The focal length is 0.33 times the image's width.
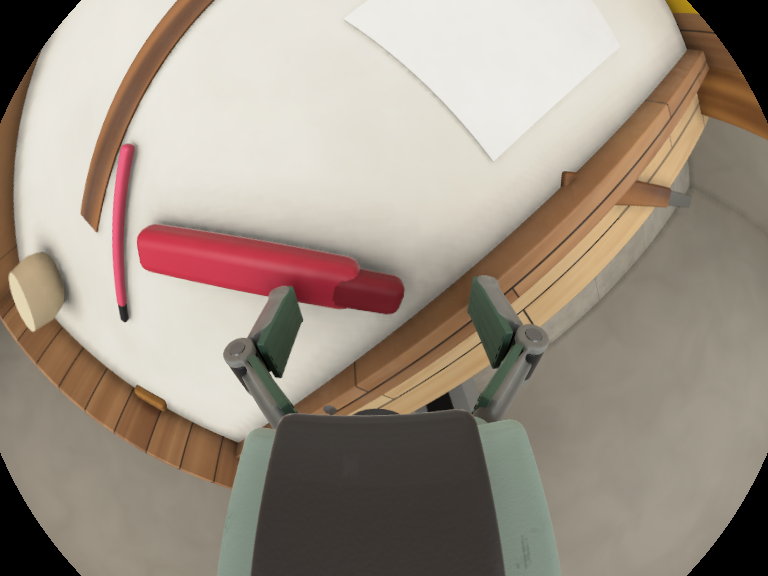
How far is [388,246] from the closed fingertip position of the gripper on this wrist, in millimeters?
47

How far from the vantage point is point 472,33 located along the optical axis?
0.290 feet

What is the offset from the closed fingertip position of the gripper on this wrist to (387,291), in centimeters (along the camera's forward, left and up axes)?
(1.9, -0.2, 0.4)

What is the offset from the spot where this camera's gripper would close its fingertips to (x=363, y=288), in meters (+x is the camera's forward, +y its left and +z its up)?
(0.016, 0.012, 0.006)

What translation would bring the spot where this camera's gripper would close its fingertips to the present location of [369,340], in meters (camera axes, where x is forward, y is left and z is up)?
(0.079, 0.012, -0.040)

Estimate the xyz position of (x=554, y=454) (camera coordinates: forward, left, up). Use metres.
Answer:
(1.080, -1.071, -1.046)

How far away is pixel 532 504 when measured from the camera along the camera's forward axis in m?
0.03

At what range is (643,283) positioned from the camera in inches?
44.33

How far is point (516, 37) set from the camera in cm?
8.7

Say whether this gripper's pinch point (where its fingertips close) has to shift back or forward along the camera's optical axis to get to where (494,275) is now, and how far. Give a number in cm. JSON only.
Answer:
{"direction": "forward", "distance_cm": 2.5}

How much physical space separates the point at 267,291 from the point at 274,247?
28 millimetres

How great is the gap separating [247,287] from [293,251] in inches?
1.49

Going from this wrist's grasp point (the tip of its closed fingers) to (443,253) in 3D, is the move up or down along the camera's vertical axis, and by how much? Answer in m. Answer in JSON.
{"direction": "up", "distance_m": 0.031}

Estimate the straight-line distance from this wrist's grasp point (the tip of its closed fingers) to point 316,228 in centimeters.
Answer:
6.4

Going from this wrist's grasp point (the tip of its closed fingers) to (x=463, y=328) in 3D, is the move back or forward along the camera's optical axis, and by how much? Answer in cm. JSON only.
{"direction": "forward", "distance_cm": 4.2}

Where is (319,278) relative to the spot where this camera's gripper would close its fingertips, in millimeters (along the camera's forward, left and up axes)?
(9, 38, 11)

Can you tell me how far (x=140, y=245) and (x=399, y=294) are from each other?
0.605 ft

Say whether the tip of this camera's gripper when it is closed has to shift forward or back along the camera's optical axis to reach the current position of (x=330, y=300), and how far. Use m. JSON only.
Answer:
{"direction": "forward", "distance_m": 0.018}

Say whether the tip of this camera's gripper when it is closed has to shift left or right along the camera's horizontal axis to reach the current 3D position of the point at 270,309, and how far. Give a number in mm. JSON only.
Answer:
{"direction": "left", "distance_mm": 54}

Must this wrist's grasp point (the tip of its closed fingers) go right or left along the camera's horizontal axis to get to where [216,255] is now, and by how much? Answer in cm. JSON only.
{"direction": "left", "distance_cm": 10.1}
